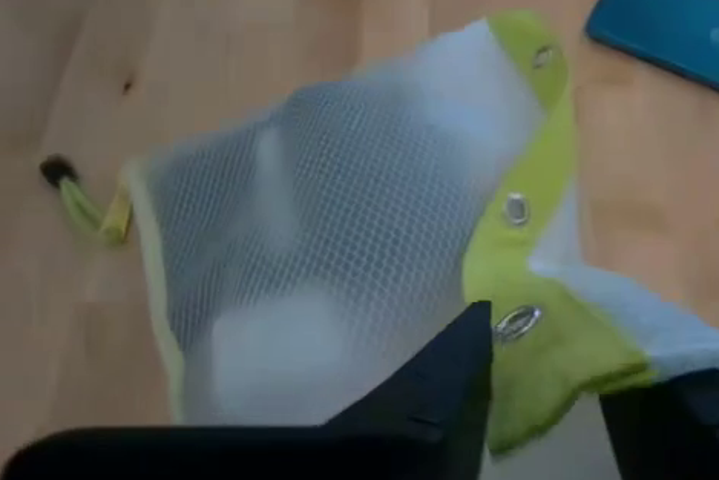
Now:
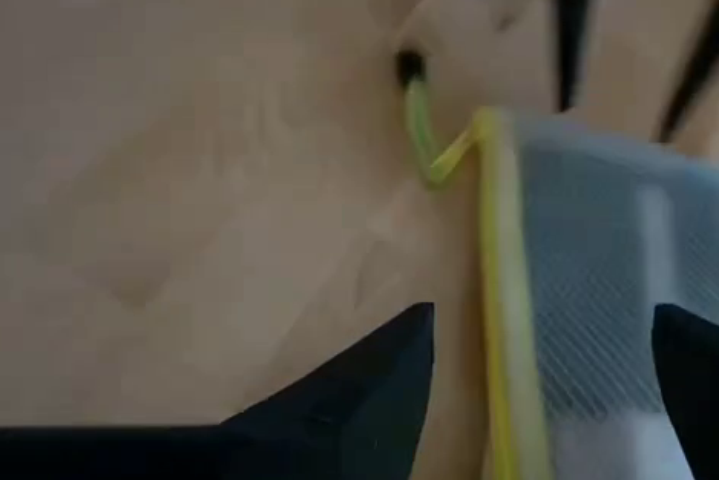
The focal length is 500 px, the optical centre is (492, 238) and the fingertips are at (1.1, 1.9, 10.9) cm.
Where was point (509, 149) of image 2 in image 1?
[140, 184]
